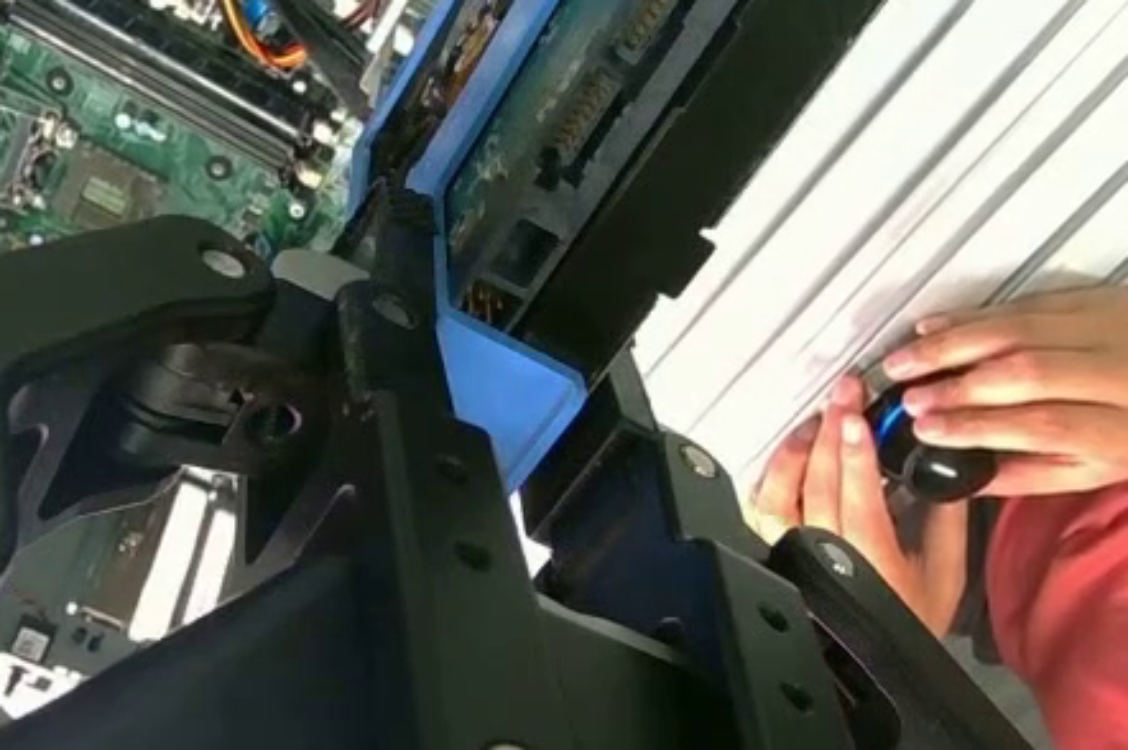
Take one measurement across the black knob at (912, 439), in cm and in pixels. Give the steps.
Actual size ≈ 6.1 cm
Edges: (874, 404), (971, 494)
Size in the image = √((971 - 874)² + (494 - 404)²) = 132 px
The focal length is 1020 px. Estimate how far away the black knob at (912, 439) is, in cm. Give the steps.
Depth = focal length · actual size / size in the image = 1020 · 6.1 / 132 = 47.1 cm
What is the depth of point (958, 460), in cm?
47.5
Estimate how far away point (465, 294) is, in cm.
13.4
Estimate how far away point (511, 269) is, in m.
0.13
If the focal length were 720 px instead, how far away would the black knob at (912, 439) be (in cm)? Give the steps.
Depth = focal length · actual size / size in the image = 720 · 6.1 / 132 = 33.3 cm
